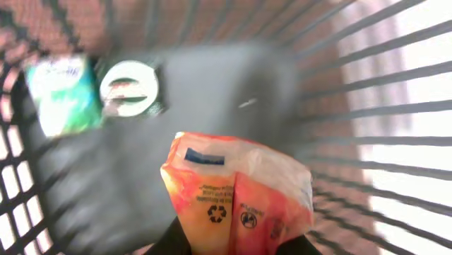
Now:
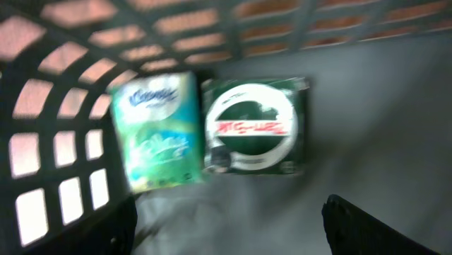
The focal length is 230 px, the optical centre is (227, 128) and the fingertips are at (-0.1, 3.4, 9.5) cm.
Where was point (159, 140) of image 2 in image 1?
[67, 99]
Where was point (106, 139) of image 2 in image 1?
[13, 106]
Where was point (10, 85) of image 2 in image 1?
out of view
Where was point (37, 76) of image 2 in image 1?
out of view
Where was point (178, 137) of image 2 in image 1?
[81, 97]
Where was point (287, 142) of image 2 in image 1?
[151, 97]
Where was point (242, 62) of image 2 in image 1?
[121, 50]
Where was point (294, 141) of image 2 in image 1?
[157, 95]
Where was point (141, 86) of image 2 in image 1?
[50, 65]
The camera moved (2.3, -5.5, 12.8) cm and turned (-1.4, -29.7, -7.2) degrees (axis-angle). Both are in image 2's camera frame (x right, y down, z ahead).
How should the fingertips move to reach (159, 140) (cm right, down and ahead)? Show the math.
In image 1: (67, 99)
Lens distortion: small
With the camera's turn undone = (67, 99) rotated by (1.4, 29.7, 7.2) degrees = (210, 89)
Parallax in x = 210 − 159 = 51 px
Pixels from centre = 210 − 227 = -17 px
Depth = (focal length × move right − pixels from centre × move ahead) / parallax = (230 × 2.3 − (-17) × 12.8) / 51 = (529 − (-217.6)) / 51 = 746.6 / 51 = 14.6 cm
Right of the camera = (x − centre x) × depth / focal length = (159 − 227) × 14.6 / 230 = -4.3 cm
Down from the camera = (y − centre y) × depth / focal length = (140 − 128) × 14.6 / 230 = 0.8 cm
Offset = (right, down, depth) − fingertips = (-4.3, 0.8, 14.6) − (-0.1, 3.4, 9.5) = (-4.2, -2.6, 5.1) cm
Between the fingers? no
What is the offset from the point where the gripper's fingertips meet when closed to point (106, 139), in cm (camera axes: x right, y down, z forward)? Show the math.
In image 1: (13, 106)
Lens distortion: small
With the camera's turn undone = (13, 106) rotated by (1.4, 29.7, 7.2) degrees = (176, 93)
Parallax in x = 176 − 106 = 70 px
Pixels from centre = 176 − 227 = -51 px
Depth = (focal length × move right − pixels from centre × move ahead) / parallax = (230 × 2.3 − (-51) × 12.8) / 70 = (529 − (-652.8)) / 70 = 1181.8 / 70 = 16.9 cm
Right of the camera = (x − centre x) × depth / focal length = (106 − 227) × 16.9 / 230 = -8.9 cm
Down from the camera = (y − centre y) × depth / focal length = (139 − 128) × 16.9 / 230 = 0.8 cm
Offset = (right, down, depth) − fingertips = (-8.9, 0.8, 16.9) − (-0.1, 3.4, 9.5) = (-8.8, -2.6, 7.4) cm
Between the fingers? no
